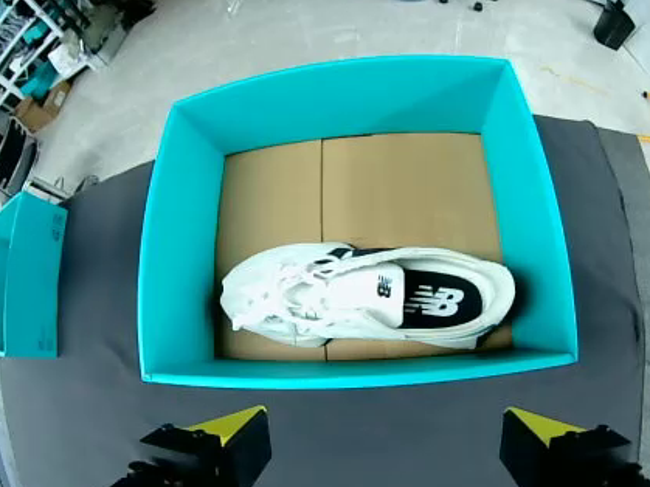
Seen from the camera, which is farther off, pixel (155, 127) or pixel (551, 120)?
Pixel (155, 127)
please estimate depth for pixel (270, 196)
417 millimeters
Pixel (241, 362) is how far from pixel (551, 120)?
539 millimeters
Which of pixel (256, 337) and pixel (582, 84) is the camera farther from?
Pixel (582, 84)
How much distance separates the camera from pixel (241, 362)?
356 millimeters
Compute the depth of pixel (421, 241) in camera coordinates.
360 millimeters
